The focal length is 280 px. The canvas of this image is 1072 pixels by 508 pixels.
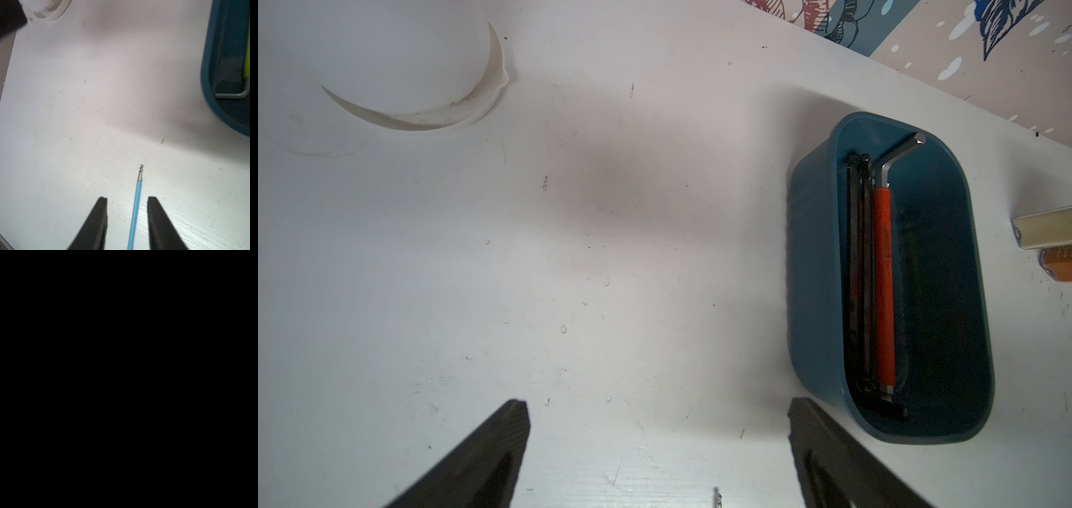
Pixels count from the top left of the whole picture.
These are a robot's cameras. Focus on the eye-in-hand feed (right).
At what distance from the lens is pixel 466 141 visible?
222 millimetres

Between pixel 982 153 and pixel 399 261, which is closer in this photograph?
pixel 399 261

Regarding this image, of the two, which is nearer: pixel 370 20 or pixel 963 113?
pixel 370 20

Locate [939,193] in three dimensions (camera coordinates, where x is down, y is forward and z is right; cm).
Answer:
(-5.1, 28.4, 27.8)

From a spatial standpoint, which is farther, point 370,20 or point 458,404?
point 458,404

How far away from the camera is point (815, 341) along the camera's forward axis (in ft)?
0.729

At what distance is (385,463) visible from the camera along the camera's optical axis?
177 mm

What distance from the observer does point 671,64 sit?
28.5 cm

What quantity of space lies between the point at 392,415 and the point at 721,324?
0.785 ft

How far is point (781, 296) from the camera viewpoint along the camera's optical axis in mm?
273

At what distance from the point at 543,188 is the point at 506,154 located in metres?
0.038

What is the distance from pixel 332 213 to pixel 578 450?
22.7cm

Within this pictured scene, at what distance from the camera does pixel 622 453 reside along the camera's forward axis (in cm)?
21.3

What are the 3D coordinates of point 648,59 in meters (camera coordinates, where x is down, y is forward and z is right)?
(-0.173, 0.279, -0.012)

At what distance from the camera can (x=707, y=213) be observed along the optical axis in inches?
10.50

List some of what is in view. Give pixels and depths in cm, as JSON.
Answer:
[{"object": "box", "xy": [814, 264], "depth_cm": 23.5}, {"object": "white bowl", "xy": [412, 67], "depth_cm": 15.9}]

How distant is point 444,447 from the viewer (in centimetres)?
18.6

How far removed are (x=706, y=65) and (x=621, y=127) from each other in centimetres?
11.8
